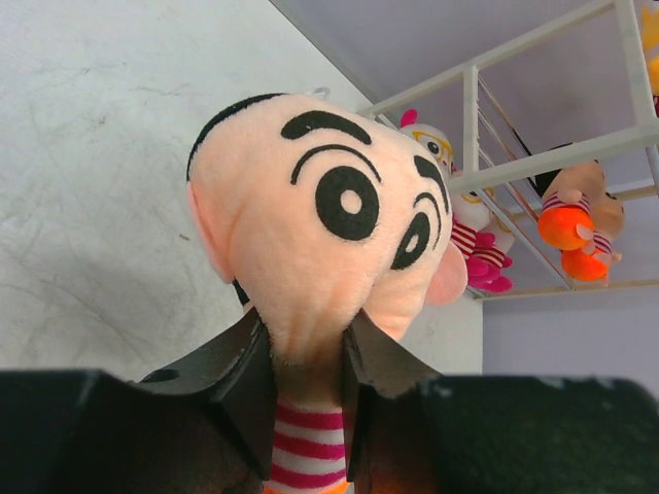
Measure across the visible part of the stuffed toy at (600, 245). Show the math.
True size: about 14.0 cm
Edge pixels: (578, 280), (623, 210)
Size in pixels = sqrt((623 - 578)^2 + (280 - 210)^2) = 83 px
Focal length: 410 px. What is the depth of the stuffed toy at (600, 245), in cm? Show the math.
Distance = focal length * true size / size in pixels = 410 * 14.0 / 83 = 69.2 cm
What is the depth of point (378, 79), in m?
0.673
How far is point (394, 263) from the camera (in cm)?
13.8
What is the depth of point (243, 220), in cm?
11.5
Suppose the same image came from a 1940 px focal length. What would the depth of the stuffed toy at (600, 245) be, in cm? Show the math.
Distance = focal length * true size / size in pixels = 1940 * 14.0 / 83 = 327.2 cm
